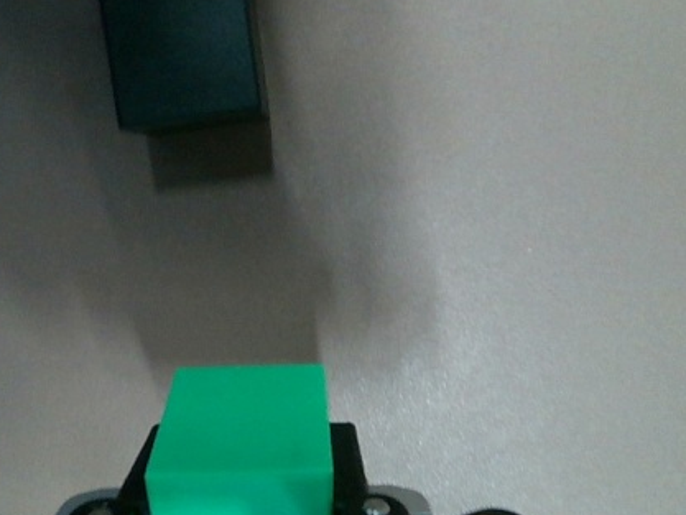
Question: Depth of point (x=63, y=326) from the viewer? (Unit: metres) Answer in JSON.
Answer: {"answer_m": 0.183}

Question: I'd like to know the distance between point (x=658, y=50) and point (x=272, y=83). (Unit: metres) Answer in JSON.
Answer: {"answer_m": 0.108}

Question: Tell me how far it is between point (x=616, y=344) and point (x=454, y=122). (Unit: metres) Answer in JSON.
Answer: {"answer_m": 0.079}

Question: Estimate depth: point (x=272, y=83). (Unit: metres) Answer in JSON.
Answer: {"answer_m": 0.176}

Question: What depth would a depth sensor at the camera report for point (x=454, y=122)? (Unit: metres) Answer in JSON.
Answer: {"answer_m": 0.180}

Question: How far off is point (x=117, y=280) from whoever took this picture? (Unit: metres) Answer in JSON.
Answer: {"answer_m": 0.182}

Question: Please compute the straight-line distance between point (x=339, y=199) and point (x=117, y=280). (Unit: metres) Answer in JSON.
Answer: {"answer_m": 0.069}

